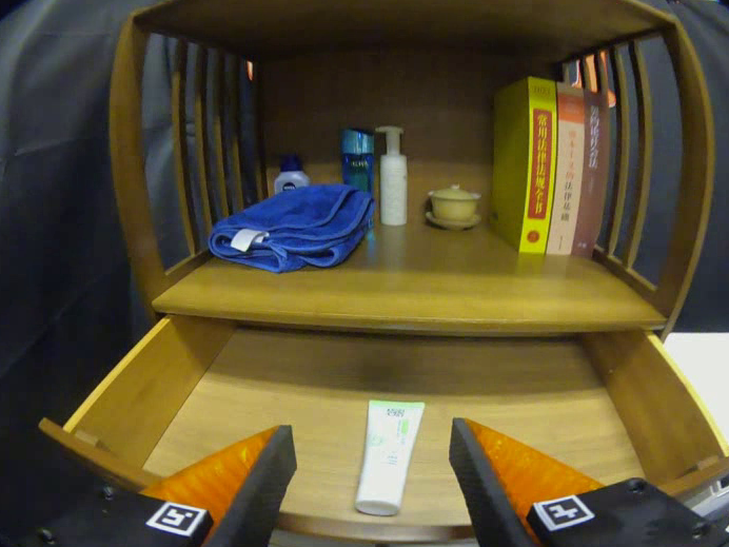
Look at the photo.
1. Find the real distance, not the image one, between the blue towel located at <296, 225> and the lidded cup located at <454, 204>. Use cm.
24.9
2. Q: distance between the small bottle located at <291, 176> and the pump bottle located at <391, 176>, in cm?
17.5
3. please estimate depth for the spot at pixel <135, 233>
Use cm.
31.7
4. Depth to the blue towel located at <296, 225>, please. Use cm.
39.6
